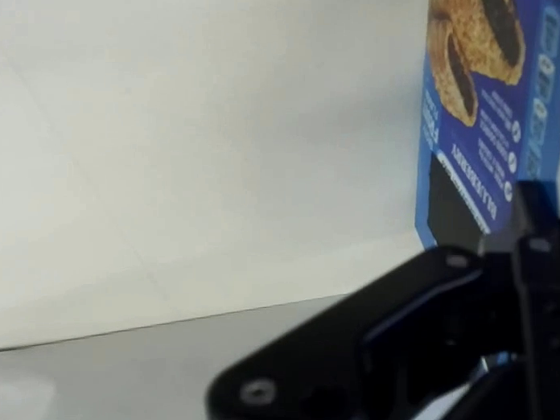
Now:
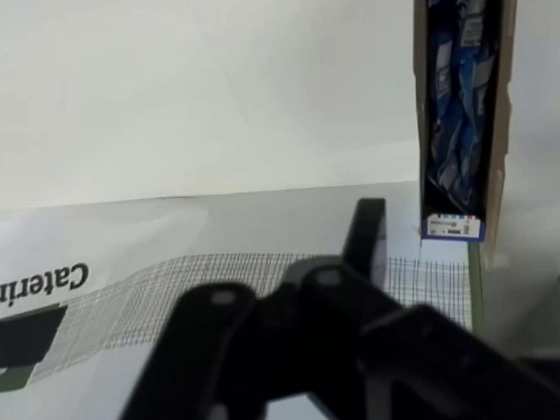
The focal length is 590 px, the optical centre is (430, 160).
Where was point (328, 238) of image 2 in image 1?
hidden
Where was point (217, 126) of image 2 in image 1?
[68, 243]
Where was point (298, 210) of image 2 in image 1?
[210, 359]
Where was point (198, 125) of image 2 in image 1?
[33, 245]
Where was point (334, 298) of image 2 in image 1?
on the gripper
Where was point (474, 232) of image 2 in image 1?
hidden
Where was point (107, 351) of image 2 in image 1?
out of view
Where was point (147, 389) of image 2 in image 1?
on the gripper
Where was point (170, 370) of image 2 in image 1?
on the gripper
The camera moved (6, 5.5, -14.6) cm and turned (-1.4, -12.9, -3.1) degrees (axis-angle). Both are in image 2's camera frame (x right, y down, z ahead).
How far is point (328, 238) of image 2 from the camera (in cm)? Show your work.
Match in image 1: hidden, so can't triangulate
Estimated depth ≈ 45.5 cm
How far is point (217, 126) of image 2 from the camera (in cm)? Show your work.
Match in image 1: (68, 243)
Lens distortion: small
Corrected for the turn = (68, 243) rotated by (1.4, 12.9, 3.1) degrees = (229, 206)
Parallax in y = 206 - 126 = 80 px
Pixels from centre = 206 - 160 = 46 px
Depth = (focal length · move down - pixels from centre · move ahead) / parallax = (590 · 5.5 - 46 · (-14.6)) / 80 = (3245 - (-671.6)) / 80 = 3916.6 / 80 = 49.0 cm
